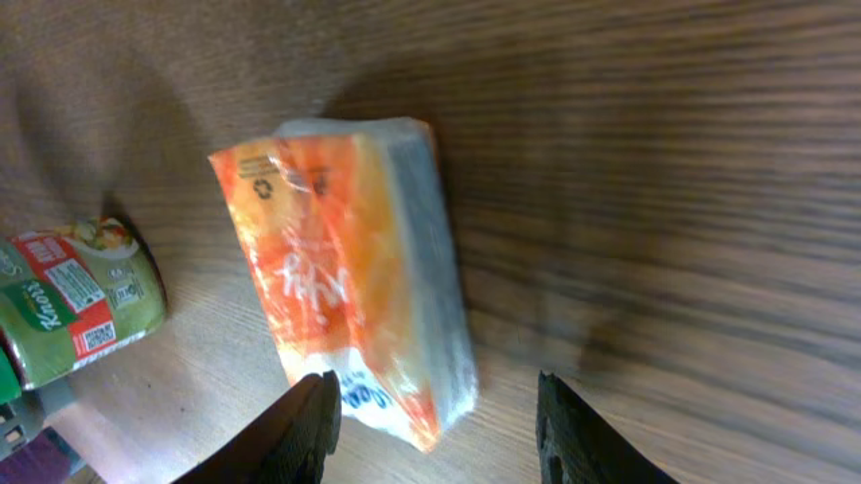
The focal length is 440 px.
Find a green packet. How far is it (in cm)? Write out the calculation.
Location: (82, 291)
Opposite edges: (44, 231), (101, 356)
Size in pixels = sqrt((101 - 44)**2 + (356 - 231)**2) = 137 px
Real size ~ 6.1 cm
Distance from the camera = focal length * real size / size in pixels = 440 * 6.1 / 137 = 19.6 cm
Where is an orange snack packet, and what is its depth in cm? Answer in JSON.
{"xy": [332, 195], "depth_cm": 8.4}
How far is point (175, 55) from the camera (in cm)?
14.5
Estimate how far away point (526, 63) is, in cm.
8.2
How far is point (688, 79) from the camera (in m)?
0.07
